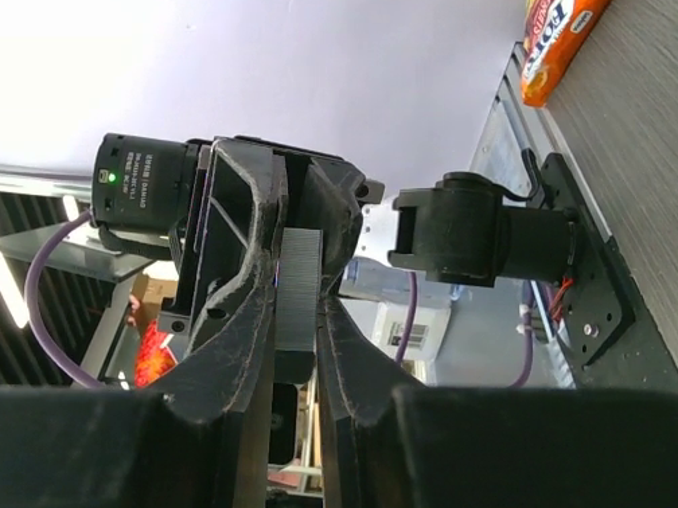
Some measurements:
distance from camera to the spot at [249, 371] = 9 cm
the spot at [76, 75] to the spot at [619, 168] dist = 64 cm
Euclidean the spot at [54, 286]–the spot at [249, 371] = 439 cm
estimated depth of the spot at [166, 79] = 67 cm
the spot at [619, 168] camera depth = 41 cm
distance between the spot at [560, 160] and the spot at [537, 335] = 17 cm
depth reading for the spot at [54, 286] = 390 cm
